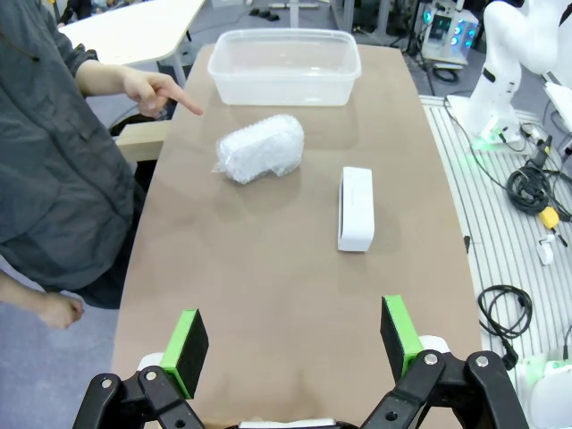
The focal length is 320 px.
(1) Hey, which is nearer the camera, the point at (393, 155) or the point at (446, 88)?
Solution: The point at (393, 155)
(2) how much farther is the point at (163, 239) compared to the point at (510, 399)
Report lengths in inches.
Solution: 18.8 inches
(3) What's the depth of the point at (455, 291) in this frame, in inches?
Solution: 19.3 inches
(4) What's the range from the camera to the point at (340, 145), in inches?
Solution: 25.6 inches
